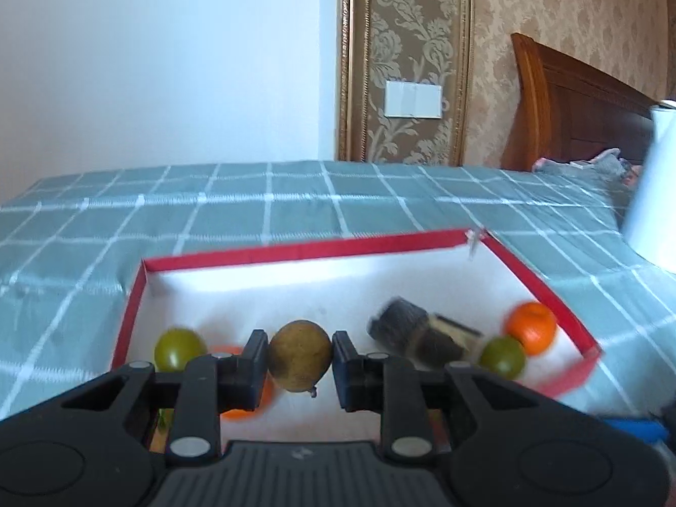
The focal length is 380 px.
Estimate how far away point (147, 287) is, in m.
0.29
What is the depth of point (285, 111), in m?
0.86
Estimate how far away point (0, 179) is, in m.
0.68
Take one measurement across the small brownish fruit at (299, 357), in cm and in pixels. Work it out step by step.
Actual span ≈ 3.0 cm
Opposite edges: (292, 392), (307, 320)
Span in the image = sqrt((307 - 292)^2 + (392 - 320)^2) = 74 px
